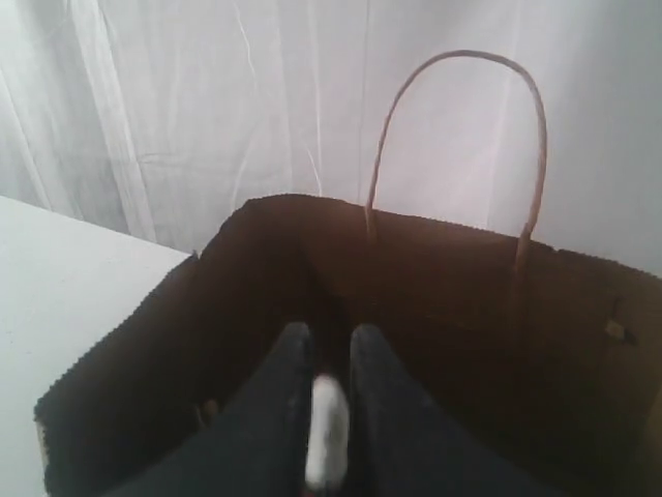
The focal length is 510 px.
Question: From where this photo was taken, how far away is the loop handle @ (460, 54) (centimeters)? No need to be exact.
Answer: 50 cm

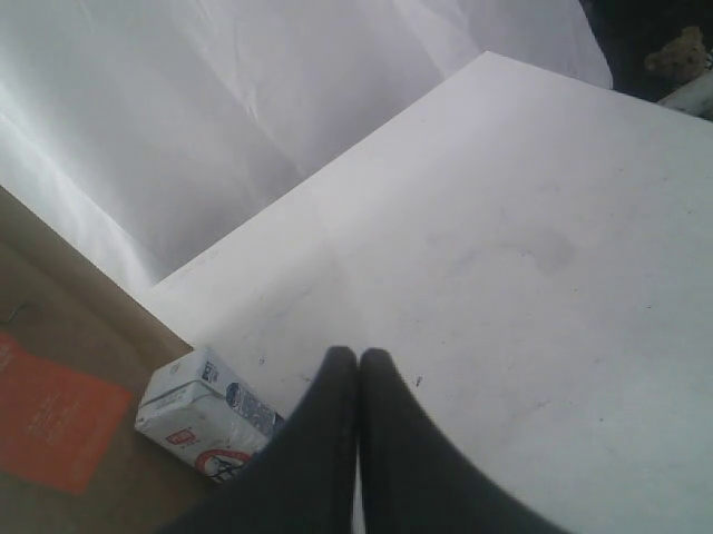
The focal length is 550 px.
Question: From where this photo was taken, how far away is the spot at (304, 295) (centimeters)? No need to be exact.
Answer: 53 cm

